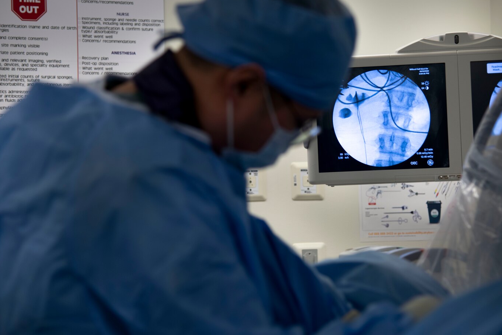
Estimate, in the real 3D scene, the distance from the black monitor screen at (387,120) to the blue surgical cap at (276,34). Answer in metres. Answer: 0.87 m
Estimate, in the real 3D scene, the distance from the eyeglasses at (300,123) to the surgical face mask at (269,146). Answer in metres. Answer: 0.07 m
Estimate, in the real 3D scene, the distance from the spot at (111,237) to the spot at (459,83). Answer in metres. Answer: 1.14 m
